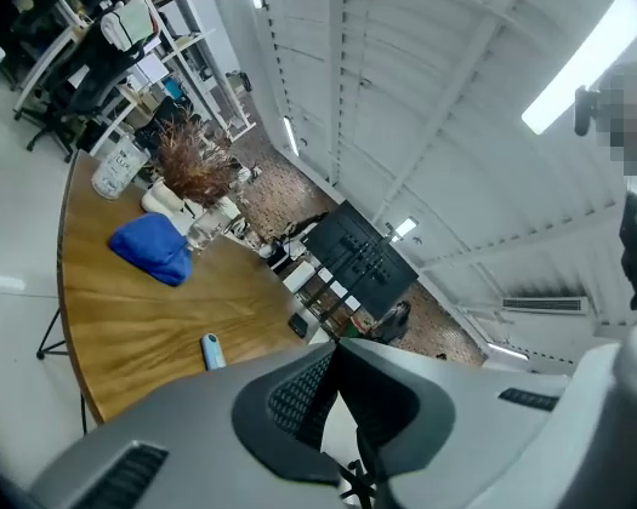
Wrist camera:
Q1. Which object, the surface at (282, 161) or the surface at (369, 166), has more distance to the camera?
A) the surface at (282, 161)
B) the surface at (369, 166)
A1. A)

Q2. Which object, the surface at (245, 344) or the surface at (427, 156), has more distance to the camera?
A) the surface at (245, 344)
B) the surface at (427, 156)
A2. B)

Q3. Which object, the surface at (448, 242) or the surface at (485, 216), has more distance to the camera?
A) the surface at (448, 242)
B) the surface at (485, 216)
A3. A)

Q4. How much distance lies between the surface at (369, 166) and the surface at (448, 242), point to point?
A) 5.5 m
B) 3.3 m
C) 2.0 m
D) 1.2 m
A4. C)

Q5. Could you estimate how far the surface at (479, 201) is from the camera?
A) 1.8 m
B) 1.2 m
A5. A)

Q6. What is the direct line distance between the surface at (282, 161) and the surface at (479, 201)?
A) 8.1 m
B) 4.5 m
A6. B)

